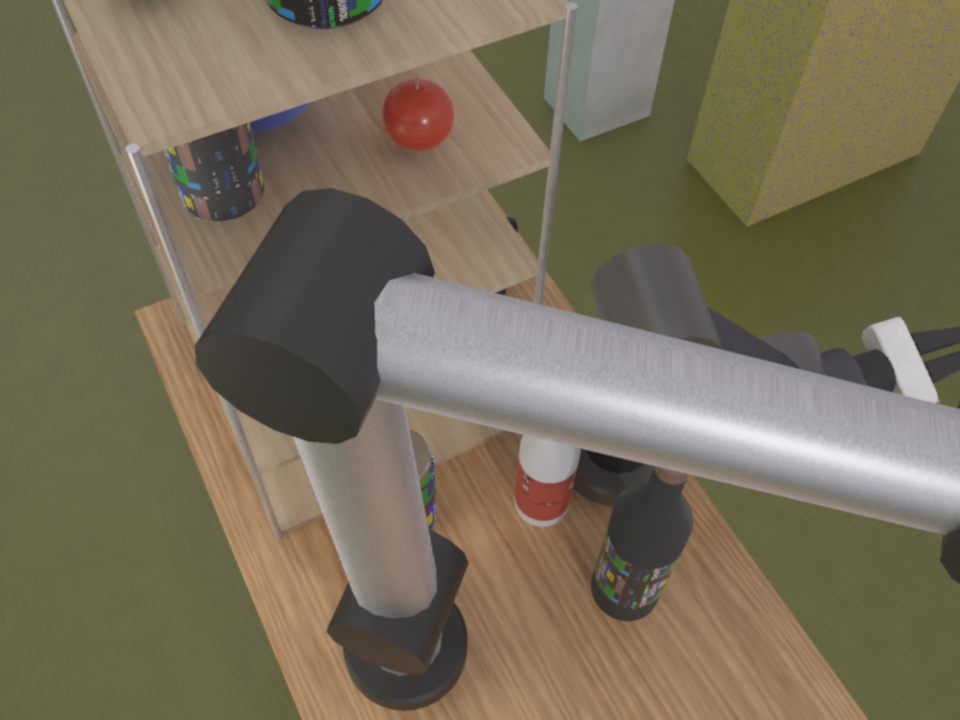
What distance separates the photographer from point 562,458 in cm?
99.7

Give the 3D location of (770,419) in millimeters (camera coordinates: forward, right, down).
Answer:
(533, 160, 33)

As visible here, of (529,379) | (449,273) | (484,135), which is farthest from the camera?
(449,273)

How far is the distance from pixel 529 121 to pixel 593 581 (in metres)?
1.93

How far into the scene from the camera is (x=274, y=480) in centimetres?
112.7

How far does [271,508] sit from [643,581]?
396mm

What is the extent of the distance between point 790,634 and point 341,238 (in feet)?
2.49

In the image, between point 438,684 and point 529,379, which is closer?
point 529,379

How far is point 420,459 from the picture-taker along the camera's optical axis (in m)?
0.99

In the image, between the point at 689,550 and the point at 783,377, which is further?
the point at 689,550

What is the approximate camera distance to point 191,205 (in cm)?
75.0

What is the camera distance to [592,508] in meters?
1.12

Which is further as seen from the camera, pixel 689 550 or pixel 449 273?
pixel 689 550

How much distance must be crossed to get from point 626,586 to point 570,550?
0.430 ft

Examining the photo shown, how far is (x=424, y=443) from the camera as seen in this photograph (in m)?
1.00

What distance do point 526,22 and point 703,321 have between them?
33.3 cm

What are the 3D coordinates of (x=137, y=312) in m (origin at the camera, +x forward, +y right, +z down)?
(1.269, -0.448, -0.062)

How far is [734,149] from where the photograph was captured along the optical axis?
96.54 inches

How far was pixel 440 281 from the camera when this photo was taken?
54.2cm

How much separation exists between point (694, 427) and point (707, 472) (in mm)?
37

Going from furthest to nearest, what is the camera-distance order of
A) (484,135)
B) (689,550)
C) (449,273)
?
(689,550)
(449,273)
(484,135)

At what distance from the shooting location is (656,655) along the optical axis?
3.383 ft

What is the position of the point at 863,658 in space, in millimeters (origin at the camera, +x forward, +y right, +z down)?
(1911, 756, 589)
